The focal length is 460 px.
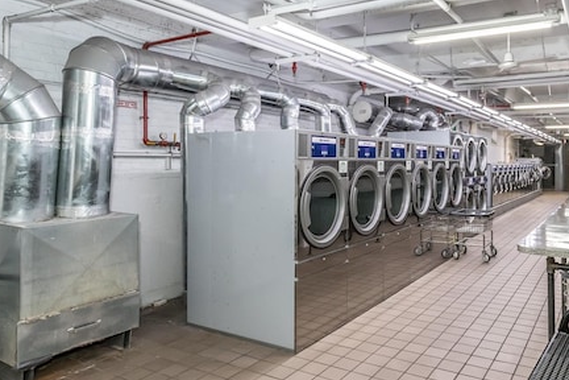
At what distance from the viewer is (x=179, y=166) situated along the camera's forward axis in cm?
580

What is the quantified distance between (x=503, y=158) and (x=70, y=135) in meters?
17.0

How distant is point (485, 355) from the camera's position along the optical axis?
12.5 ft

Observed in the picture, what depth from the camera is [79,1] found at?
3.29m

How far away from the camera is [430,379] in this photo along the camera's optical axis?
11.4 feet

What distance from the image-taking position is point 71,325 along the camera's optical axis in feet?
12.4

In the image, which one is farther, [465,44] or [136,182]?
[465,44]

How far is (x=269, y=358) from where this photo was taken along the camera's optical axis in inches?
156

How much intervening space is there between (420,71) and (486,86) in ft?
3.99

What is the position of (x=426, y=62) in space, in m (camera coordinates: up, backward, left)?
(2.06, -7.18, -2.30)

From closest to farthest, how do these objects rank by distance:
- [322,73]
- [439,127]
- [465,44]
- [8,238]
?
[8,238] < [465,44] < [322,73] < [439,127]

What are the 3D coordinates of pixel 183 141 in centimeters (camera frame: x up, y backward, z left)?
(54, -514, 109)

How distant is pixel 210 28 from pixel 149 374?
8.89 ft

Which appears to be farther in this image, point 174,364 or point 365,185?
point 365,185

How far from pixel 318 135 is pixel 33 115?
2285 mm

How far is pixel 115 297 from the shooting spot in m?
4.10

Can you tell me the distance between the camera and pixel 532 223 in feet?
35.8

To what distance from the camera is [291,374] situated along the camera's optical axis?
12.0 ft

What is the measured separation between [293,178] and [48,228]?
6.22 ft

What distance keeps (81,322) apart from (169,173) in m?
2.03

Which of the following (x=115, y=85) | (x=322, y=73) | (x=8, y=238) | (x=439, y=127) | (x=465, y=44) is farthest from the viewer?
(x=439, y=127)

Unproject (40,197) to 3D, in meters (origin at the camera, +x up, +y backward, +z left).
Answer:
(-0.04, -3.78, 1.89)

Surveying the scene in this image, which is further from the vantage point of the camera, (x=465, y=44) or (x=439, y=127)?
(x=439, y=127)
